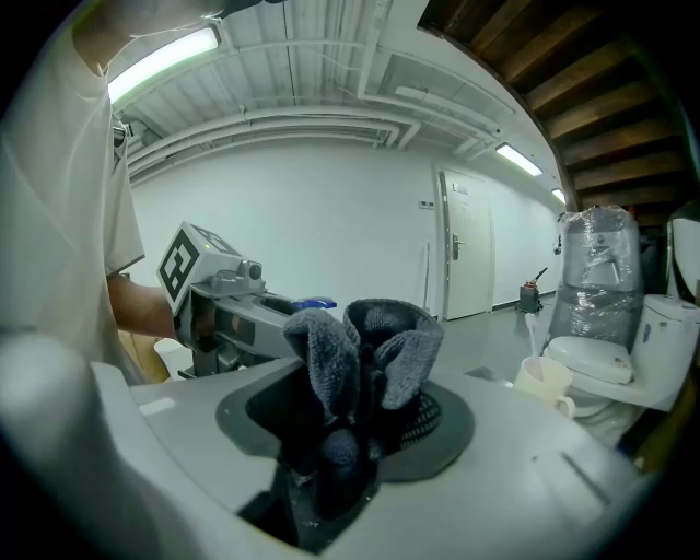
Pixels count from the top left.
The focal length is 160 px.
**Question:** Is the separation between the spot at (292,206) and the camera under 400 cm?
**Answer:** Yep.

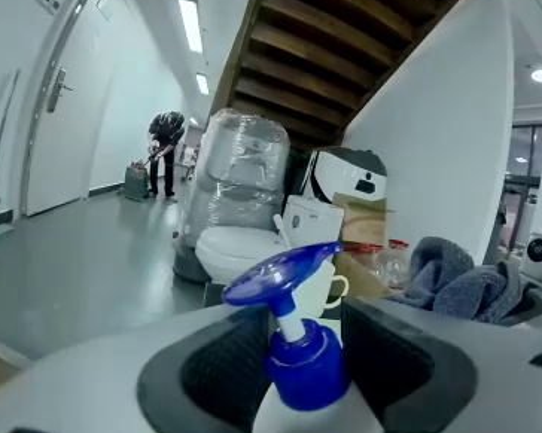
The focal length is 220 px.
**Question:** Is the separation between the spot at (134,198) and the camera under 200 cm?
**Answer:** Nope.

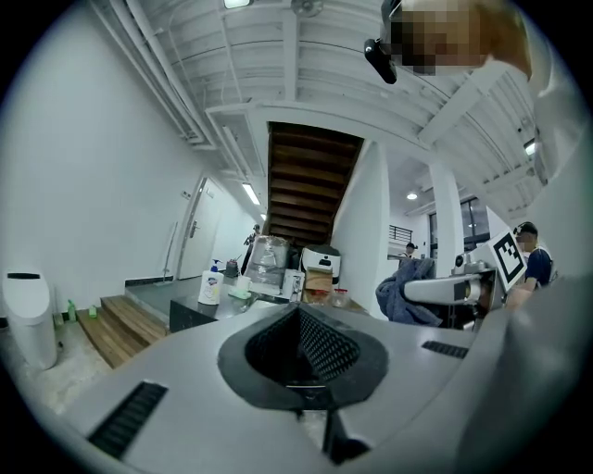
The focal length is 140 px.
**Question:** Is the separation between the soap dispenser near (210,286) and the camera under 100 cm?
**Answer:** Yep.

